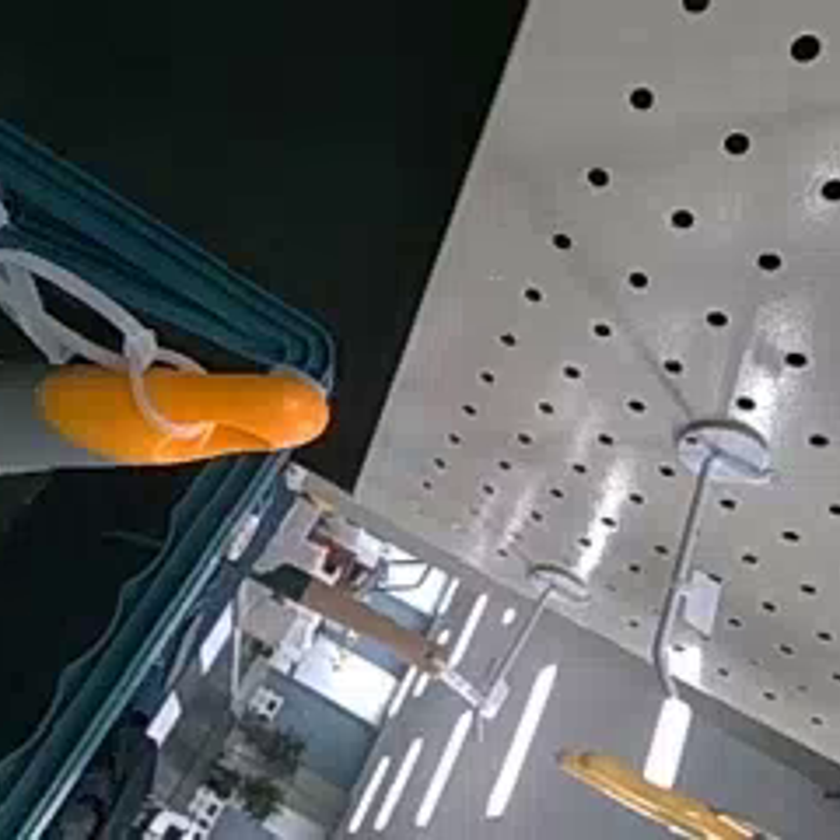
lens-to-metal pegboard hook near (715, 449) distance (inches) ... 11.7
